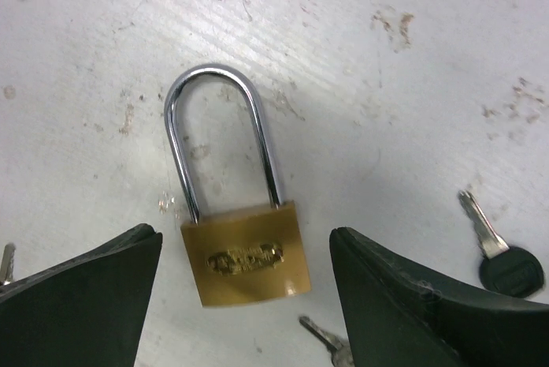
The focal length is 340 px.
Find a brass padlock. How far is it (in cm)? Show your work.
Position in the image: (244, 249)
Endpoints: (206, 65), (255, 300)
Size in pixels = √((255 - 206)² + (300 - 65)²) = 240 px
Physical size ≈ 11.5 cm
Distance = focal length · physical size / size in pixels = 340 · 11.5 / 240 = 16.3 cm
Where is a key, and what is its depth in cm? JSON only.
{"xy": [511, 272], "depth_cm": 16.7}
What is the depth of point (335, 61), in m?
0.155
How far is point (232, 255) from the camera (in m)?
0.163
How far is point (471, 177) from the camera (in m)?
0.162
